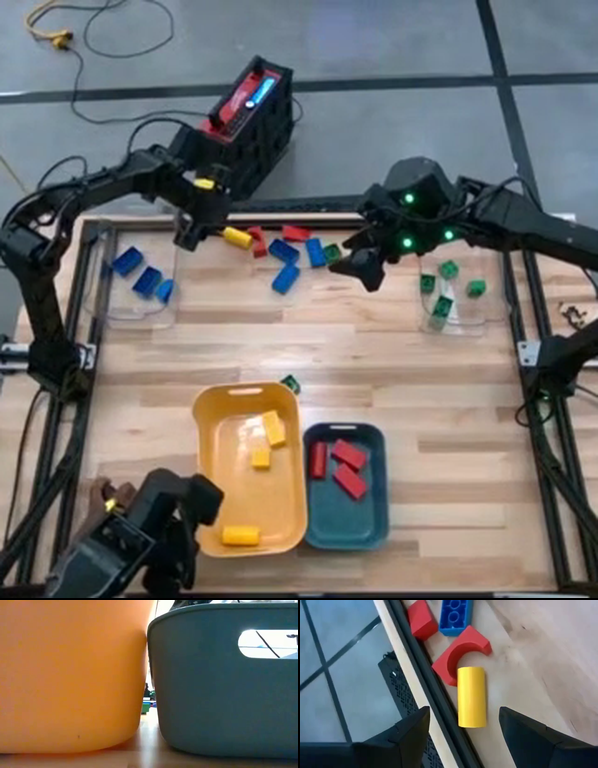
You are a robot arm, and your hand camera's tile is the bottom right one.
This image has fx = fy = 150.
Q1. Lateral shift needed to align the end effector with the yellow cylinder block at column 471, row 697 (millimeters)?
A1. 10 mm to the right

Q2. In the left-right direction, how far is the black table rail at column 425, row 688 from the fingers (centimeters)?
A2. 4.0 cm to the left

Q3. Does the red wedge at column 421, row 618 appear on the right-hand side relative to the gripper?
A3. no

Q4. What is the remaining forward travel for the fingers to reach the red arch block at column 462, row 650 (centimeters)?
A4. 7.7 cm

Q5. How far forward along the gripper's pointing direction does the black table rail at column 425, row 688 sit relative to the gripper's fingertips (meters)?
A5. 0.070 m

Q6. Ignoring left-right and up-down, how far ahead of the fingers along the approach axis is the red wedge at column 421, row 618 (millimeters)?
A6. 104 mm

